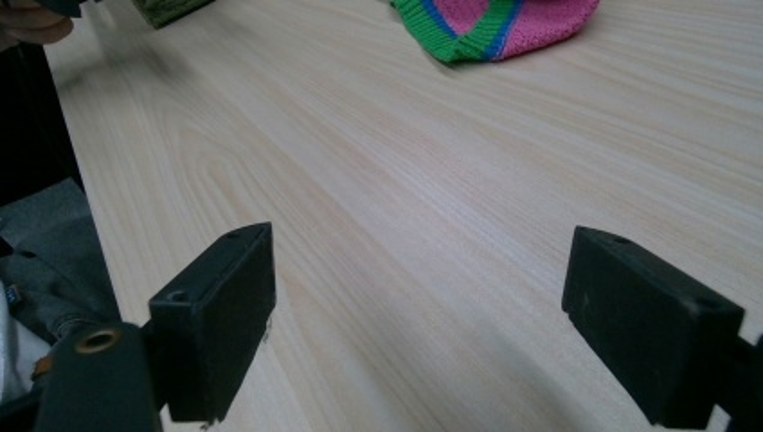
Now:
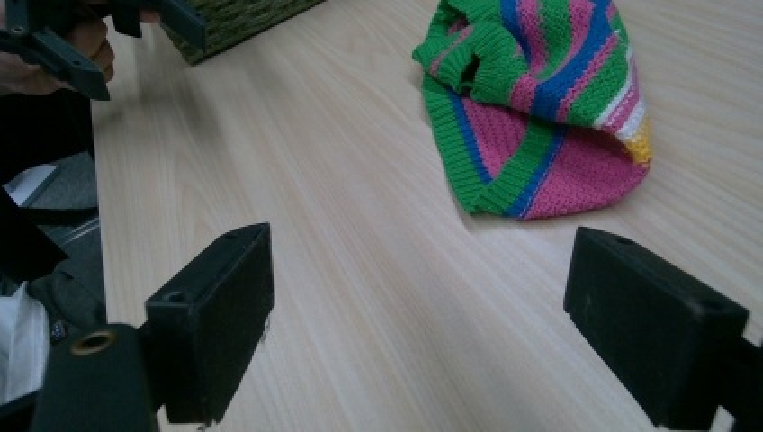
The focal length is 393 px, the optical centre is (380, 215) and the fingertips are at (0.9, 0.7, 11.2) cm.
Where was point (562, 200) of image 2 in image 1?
[533, 33]
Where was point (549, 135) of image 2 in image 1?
[511, 2]
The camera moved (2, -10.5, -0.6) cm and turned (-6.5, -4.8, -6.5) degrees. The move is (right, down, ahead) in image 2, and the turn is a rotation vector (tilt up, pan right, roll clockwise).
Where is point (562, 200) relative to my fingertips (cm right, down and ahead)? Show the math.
Match in image 1: (533, 33)
Lens distortion: small
Without the rotation = (533, 33) rotated by (6.5, 4.8, 6.5) degrees = (608, -10)
Shift in y = -10 - 200 = -210 px
Pixels from centre = -10 - 215 = -225 px
Depth = (focal length * move down - pixels from centre * move ahead) / shift = (393 * (-10.5) - (-225) * (-0.6)) / (-210) = (-4126.5 - 135) / (-210) = -4261.5 / (-210) = 20.3 cm
Right of the camera = (x - centre x) * depth / focal length = (562 - 380) * 20.3 / 393 = 9.4 cm
Down from the camera = (y - centre y) * depth / focal length = (200 - 215) * 20.3 / 393 = -0.8 cm
From the fingertips = (right, down, depth) - fingertips = (9.4, -0.8, 20.3) - (0.9, 0.7, 11.2) = (8.5, -1.5, 9.1) cm
Would closing now pinch that exact spot? no
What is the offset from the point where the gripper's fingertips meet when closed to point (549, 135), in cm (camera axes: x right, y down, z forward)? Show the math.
Match in image 1: (511, 2)
Lens distortion: small
Without the rotation = (511, 2) rotated by (6.5, 4.8, 6.5) degrees = (589, -49)
Shift in y = -49 - 135 = -184 px
Pixels from centre = -49 - 215 = -264 px
Depth = (focal length * move down - pixels from centre * move ahead) / shift = (393 * (-10.5) - (-264) * (-0.6)) / (-184) = (-4126.5 - 158.4) / (-184) = -4284.9 / (-184) = 23.3 cm
Right of the camera = (x - centre x) * depth / focal length = (549 - 380) * 23.3 / 393 = 10.0 cm
Down from the camera = (y - centre y) * depth / focal length = (135 - 215) * 23.3 / 393 = -4.7 cm
From the fingertips = (right, down, depth) - fingertips = (10.0, -4.7, 23.3) - (0.9, 0.7, 11.2) = (9.1, -5.4, 12.1) cm
Would closing now pinch that exact spot? no
